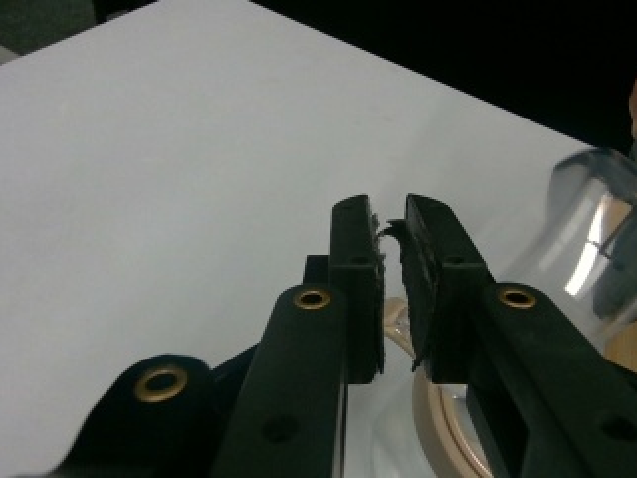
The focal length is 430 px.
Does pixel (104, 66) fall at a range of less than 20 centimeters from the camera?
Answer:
No.
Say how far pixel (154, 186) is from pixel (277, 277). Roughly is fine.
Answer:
Approximately 11 centimeters.
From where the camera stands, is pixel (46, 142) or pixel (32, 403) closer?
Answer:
Pixel (32, 403).
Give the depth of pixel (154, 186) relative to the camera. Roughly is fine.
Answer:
Approximately 31 centimeters.
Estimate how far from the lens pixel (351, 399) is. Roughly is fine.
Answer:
Approximately 23 centimeters.
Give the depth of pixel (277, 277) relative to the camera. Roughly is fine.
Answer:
Approximately 27 centimeters.
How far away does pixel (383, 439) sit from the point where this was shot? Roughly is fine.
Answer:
Approximately 22 centimeters.
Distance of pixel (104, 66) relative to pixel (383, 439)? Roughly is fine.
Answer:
Approximately 37 centimeters.
